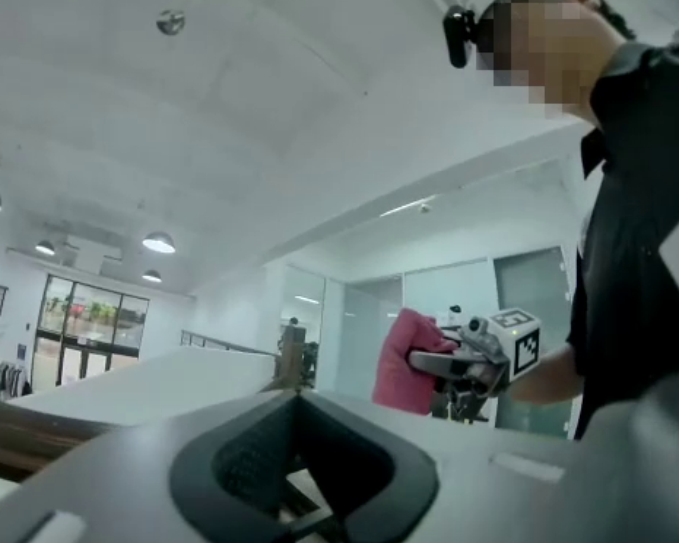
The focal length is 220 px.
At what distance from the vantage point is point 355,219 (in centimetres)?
175.0

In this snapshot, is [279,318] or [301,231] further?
[279,318]

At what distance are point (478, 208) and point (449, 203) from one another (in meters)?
0.436

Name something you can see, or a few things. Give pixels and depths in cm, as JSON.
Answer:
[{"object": "cloth", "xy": [400, 362], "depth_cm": 24.9}]

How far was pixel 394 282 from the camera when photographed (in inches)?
137.32

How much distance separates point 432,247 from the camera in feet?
10.364

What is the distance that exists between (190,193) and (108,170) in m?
1.538

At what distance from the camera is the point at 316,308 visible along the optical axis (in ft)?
12.205

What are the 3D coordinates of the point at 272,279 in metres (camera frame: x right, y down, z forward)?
(-0.939, 0.109, 2.986)

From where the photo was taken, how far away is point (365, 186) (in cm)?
159.7

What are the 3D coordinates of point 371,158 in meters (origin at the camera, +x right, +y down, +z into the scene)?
(0.267, -0.871, 1.636)

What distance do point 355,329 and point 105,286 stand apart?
692.4 cm

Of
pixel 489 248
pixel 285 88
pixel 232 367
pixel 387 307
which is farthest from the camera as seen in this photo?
pixel 387 307

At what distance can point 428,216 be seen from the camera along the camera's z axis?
10.909 feet

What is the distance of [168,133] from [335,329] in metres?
3.981

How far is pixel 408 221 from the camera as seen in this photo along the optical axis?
3.539 m

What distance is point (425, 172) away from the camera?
127.6 cm

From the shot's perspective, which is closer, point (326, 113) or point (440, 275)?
point (326, 113)
